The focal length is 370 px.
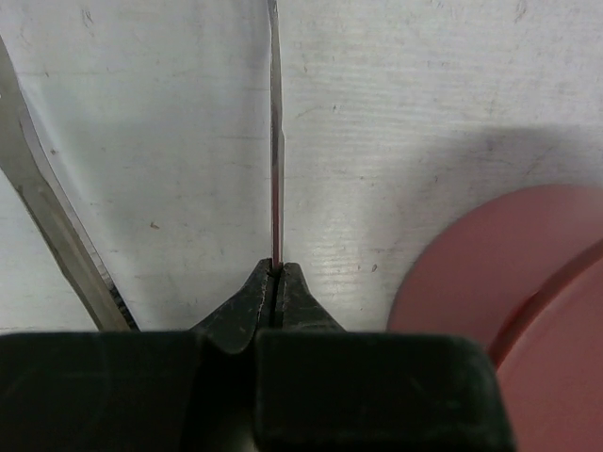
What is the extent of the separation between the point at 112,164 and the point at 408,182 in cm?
12.1

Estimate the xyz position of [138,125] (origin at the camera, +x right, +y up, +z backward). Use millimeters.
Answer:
(-61, 41, -144)

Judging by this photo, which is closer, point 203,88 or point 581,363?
point 581,363

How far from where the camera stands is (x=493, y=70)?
0.149 meters

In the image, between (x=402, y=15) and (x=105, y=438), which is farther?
(x=402, y=15)

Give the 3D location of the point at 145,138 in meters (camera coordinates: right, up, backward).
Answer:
(-0.059, 0.036, -0.145)

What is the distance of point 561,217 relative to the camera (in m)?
0.120

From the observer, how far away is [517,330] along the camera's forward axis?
3.77 inches

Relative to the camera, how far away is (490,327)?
0.103m

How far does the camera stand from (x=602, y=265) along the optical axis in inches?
3.61

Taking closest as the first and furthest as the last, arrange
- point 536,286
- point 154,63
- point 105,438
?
point 105,438
point 536,286
point 154,63

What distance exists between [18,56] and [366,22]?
0.431ft

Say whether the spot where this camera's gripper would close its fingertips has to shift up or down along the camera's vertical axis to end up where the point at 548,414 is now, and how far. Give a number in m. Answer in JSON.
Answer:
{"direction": "down", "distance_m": 0.039}

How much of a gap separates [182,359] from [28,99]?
0.149 m

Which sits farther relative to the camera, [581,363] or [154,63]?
[154,63]

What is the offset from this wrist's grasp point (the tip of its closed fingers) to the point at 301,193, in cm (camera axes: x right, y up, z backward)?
(0.8, 3.2, -0.4)

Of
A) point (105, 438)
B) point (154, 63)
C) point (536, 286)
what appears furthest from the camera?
point (154, 63)

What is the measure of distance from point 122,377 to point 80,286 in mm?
145

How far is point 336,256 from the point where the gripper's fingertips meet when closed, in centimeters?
2.6

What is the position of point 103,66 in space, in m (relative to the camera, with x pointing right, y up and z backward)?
(-0.072, 0.062, -0.138)

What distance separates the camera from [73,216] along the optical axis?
0.149 meters

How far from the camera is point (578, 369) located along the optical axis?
10.6cm

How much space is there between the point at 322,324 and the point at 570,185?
134 millimetres

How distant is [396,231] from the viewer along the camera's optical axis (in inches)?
6.28

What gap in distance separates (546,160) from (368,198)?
0.080m

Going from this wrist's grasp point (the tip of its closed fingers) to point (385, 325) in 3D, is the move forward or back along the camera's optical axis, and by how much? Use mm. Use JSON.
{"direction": "forward", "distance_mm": 18}

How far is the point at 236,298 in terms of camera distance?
0.336ft
